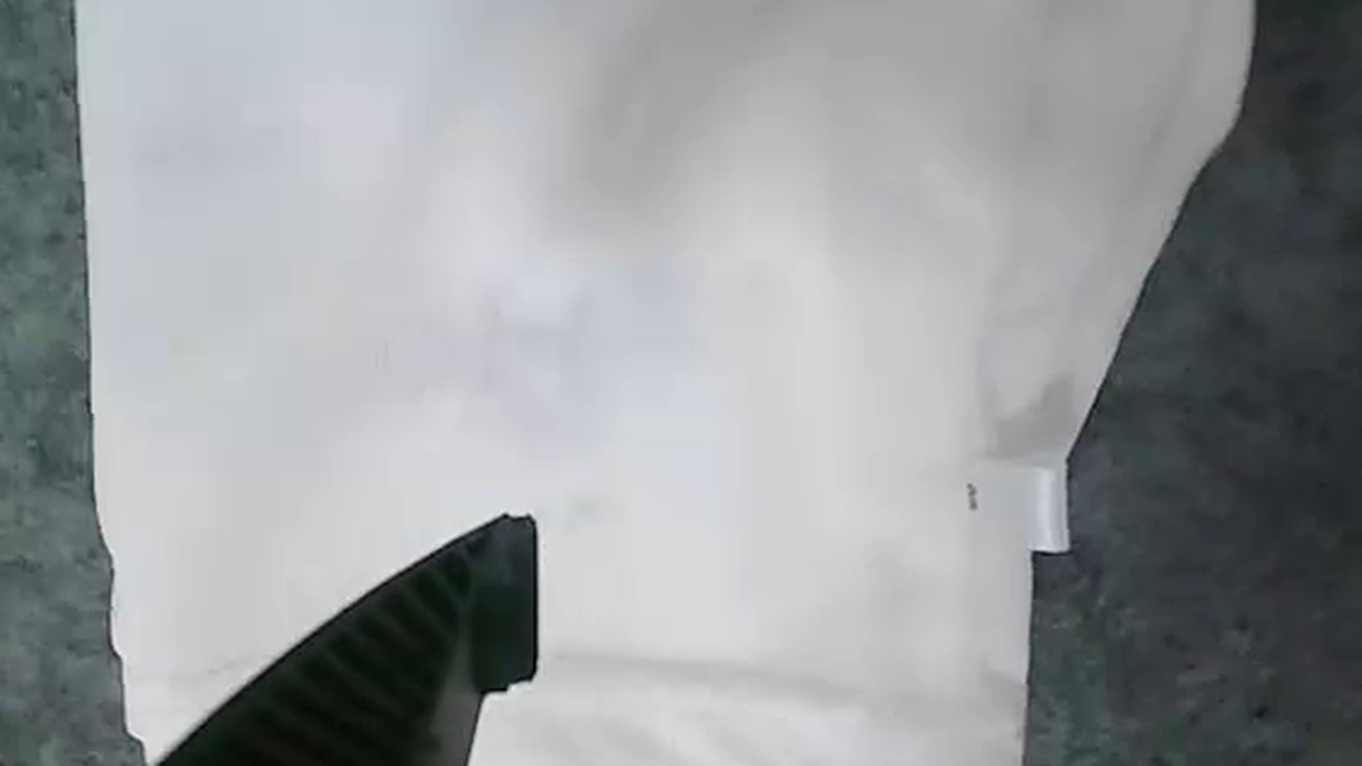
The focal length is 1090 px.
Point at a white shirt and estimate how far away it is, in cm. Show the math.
Pixel: (546, 233)
Opposite edges: (90, 308), (1131, 308)
Size in pixels = 1131 - 90 = 1041 px
Actual size ~ 16.5 cm
Distance = focal length * actual size / size in pixels = 1090 * 16.5 / 1041 = 17.3 cm
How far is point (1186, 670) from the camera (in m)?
0.198
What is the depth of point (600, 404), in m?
0.172
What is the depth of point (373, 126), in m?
0.160
